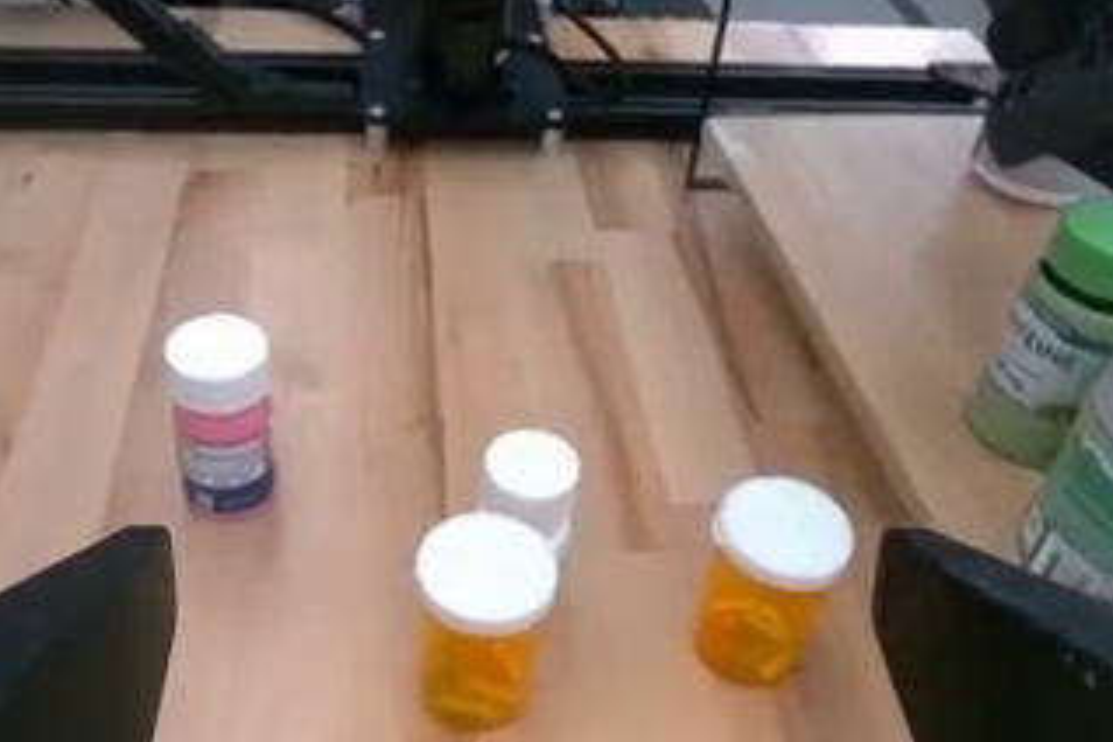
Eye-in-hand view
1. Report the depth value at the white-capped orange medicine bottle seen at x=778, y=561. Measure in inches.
Around 14.6 in.
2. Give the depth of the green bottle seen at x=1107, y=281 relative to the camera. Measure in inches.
The depth is 15.3 in.
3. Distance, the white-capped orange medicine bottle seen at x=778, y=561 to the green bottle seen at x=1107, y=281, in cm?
About 15.3 cm, straight-line.
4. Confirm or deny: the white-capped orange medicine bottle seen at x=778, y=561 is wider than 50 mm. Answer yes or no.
No
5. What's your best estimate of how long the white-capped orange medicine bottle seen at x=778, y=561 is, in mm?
I'd guess 77 mm.
